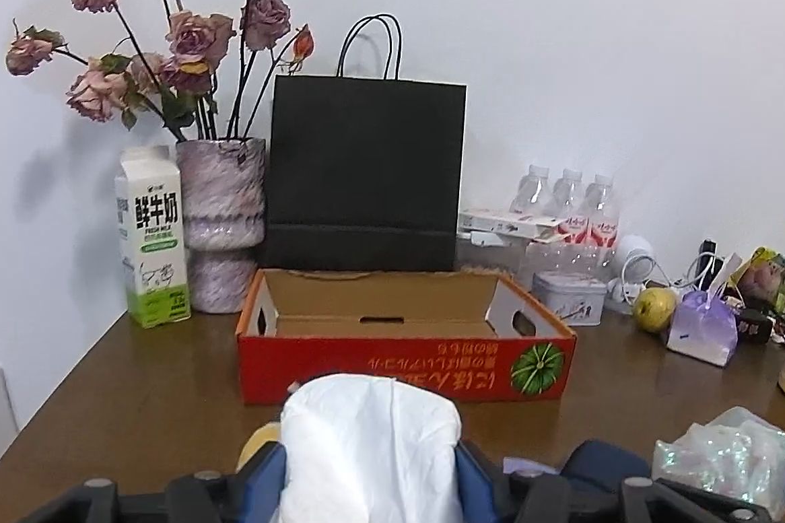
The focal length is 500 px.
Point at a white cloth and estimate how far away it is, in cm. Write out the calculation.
Location: (371, 513)
Edge pixels: (287, 481), (456, 484)
Span in the image = √((456 - 287)² + (484 - 481)²) = 169 px
True span ≈ 4.6 cm
Distance from the camera = focal length × true span / span in the image = 500 × 4.6 / 169 = 13.6 cm
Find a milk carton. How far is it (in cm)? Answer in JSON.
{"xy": [147, 185], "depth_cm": 56.2}
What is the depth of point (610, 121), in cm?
73.0
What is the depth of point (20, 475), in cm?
32.1
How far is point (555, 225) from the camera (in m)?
0.640
